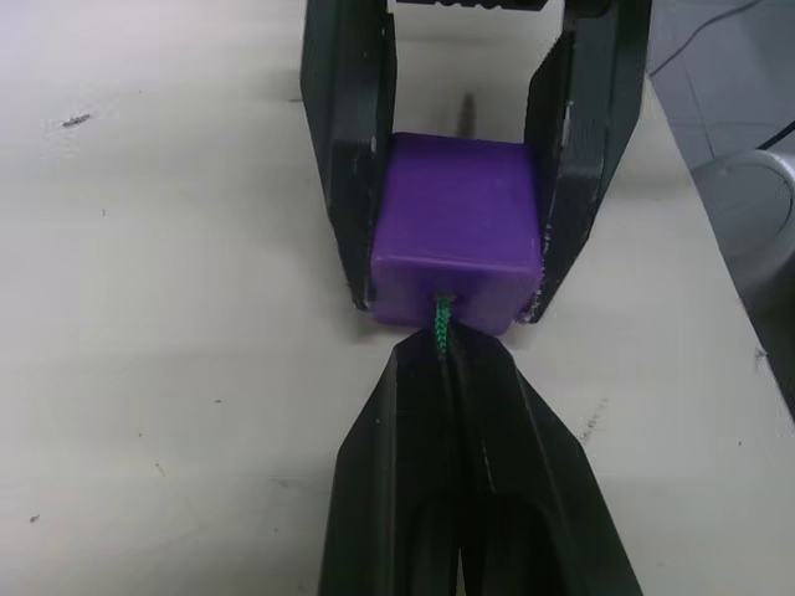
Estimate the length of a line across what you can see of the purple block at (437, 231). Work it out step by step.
Actual span: about 2.9 cm
Opposite edges: (378, 226), (540, 242)
Span in pixels = sqrt((540 - 378)^2 + (242 - 226)^2) = 163 px
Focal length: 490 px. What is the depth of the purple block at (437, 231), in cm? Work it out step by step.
Distance = focal length * actual span / span in pixels = 490 * 2.9 / 163 = 8.7 cm
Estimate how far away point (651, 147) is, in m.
0.134
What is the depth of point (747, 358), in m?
0.104
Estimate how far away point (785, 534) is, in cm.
8.7
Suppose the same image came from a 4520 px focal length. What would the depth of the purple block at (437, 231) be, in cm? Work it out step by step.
Distance = focal length * actual span / span in pixels = 4520 * 2.9 / 163 = 80.4 cm
